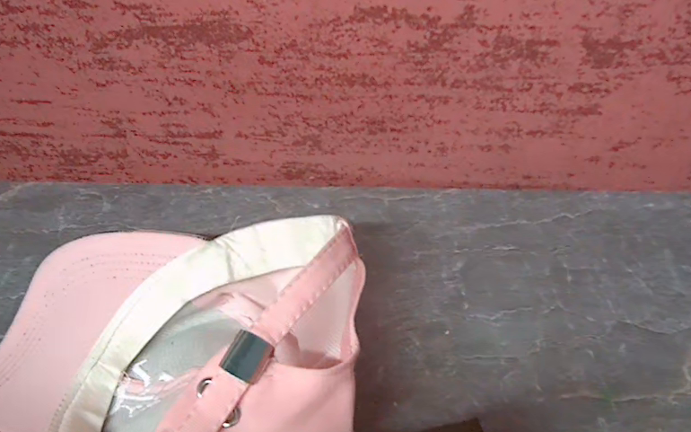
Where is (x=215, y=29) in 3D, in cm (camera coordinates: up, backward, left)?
(11.8, -45.4, 8.9)

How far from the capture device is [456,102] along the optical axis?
17.82 inches

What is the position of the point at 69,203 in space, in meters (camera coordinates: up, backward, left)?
(0.006, -0.535, 0.232)

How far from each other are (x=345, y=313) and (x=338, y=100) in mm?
196

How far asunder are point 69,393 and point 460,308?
0.840 ft

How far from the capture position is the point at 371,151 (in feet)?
1.624

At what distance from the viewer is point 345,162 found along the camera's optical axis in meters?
0.508

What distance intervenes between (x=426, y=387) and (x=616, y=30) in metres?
0.248

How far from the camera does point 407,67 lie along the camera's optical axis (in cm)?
44.3

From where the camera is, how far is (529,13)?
40.6cm

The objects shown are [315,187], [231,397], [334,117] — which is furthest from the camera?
[315,187]

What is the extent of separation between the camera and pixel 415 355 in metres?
0.386

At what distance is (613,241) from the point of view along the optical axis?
17.32 inches

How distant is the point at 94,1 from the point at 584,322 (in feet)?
1.302

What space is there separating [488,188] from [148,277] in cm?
26.9

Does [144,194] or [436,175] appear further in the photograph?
[144,194]

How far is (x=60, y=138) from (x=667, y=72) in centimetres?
48.1

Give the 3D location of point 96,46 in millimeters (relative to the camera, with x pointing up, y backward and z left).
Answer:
(113, -483, 183)

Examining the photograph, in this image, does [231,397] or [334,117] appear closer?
[231,397]

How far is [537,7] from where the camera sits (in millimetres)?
403

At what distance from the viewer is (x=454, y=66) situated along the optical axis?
43.7 cm

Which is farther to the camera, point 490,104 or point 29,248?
point 29,248

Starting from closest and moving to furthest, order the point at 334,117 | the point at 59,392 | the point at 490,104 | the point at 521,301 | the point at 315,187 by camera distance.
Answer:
1. the point at 59,392
2. the point at 521,301
3. the point at 490,104
4. the point at 334,117
5. the point at 315,187
